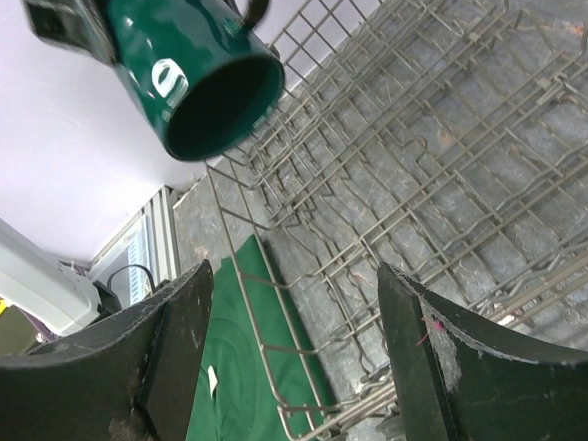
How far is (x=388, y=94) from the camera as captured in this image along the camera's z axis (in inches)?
18.94

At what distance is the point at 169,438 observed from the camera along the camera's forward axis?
0.100m

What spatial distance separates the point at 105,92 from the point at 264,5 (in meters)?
0.490

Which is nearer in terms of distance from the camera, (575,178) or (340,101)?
(575,178)

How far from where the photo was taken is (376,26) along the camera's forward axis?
1.759ft

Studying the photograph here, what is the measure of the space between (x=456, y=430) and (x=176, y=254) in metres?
0.635

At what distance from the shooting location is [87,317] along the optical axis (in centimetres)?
47.5

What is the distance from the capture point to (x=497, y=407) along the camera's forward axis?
61 mm

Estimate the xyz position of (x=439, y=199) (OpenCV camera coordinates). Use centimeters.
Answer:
(14.7, -2.1, 39.0)

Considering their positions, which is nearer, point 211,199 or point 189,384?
point 189,384

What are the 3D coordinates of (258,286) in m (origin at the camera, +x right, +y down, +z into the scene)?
(-0.043, 0.080, 0.476)

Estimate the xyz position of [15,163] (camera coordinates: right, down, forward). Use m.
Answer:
(-0.461, -0.094, 0.648)

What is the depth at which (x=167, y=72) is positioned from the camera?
0.683 feet

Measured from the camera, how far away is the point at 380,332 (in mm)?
383

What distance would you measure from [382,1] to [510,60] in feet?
0.767

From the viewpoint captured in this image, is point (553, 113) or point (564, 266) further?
point (553, 113)

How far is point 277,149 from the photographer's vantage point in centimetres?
58.4

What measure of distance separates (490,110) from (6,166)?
0.722 meters

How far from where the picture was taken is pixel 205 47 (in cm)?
20.6

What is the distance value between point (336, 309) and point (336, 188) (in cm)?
14.9

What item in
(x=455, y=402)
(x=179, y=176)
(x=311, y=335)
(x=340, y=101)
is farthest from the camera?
(x=179, y=176)

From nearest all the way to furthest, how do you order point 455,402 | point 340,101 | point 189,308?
point 455,402 < point 189,308 < point 340,101

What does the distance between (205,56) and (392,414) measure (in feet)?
1.037
